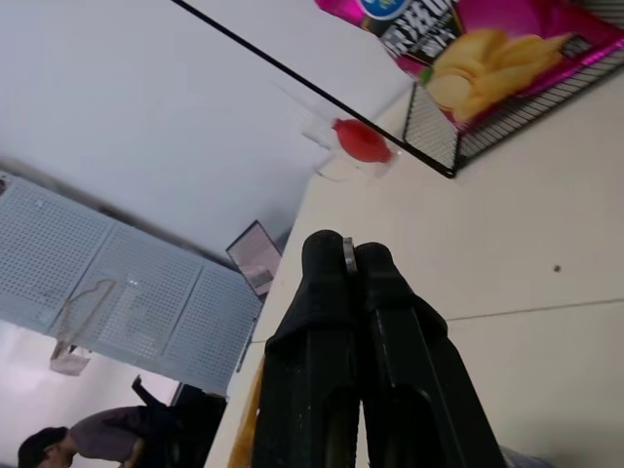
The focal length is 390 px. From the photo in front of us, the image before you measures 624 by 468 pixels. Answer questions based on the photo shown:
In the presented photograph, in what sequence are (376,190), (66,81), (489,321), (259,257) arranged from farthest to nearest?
1. (259,257)
2. (66,81)
3. (376,190)
4. (489,321)

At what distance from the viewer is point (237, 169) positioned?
0.939 meters

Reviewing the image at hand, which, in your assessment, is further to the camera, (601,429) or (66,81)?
(66,81)

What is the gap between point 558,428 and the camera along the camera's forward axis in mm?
188

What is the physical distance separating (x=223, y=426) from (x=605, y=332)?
56.3 cm

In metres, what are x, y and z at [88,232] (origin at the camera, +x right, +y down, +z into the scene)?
(-0.787, -0.005, 1.365)

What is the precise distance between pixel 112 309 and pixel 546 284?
1407 millimetres

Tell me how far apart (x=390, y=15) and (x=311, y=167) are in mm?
559

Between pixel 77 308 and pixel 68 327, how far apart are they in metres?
0.064

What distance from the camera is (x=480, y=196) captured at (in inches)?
12.86

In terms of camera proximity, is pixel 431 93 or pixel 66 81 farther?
pixel 66 81

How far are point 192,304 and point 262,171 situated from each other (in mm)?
766

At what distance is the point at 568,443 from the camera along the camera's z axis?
0.595 ft

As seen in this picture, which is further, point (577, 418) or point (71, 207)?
point (71, 207)

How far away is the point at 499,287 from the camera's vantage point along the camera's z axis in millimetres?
263

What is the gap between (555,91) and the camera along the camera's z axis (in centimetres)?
29.9

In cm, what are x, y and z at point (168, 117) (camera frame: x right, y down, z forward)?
(-30.7, -25.6, 84.0)

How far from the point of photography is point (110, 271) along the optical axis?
1.367 metres

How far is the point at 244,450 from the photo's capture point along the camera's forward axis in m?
0.393

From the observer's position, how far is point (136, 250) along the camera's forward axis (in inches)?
56.03

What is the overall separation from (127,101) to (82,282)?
76.9cm

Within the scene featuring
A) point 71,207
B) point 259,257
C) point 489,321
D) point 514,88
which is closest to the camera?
point 489,321

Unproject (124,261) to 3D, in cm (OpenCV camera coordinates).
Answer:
(-67.0, 10.2, 139.5)
